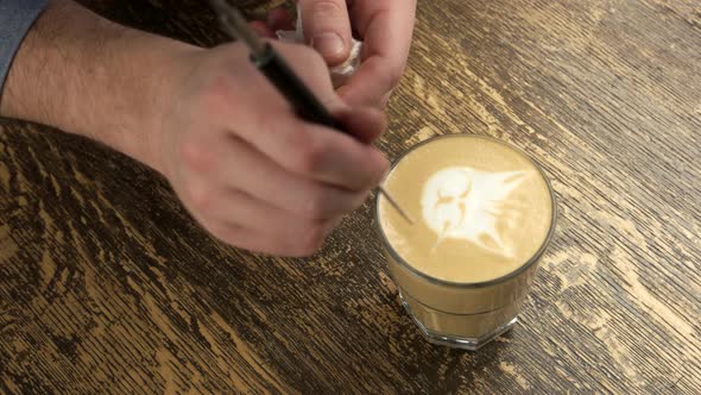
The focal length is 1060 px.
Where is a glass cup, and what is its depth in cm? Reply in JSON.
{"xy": [463, 299], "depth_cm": 51.7}
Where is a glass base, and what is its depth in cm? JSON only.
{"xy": [455, 338], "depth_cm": 55.7}
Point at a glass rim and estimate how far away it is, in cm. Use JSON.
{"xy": [469, 283], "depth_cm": 50.5}
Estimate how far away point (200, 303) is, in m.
0.575
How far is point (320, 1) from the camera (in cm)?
58.2
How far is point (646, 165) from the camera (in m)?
0.597
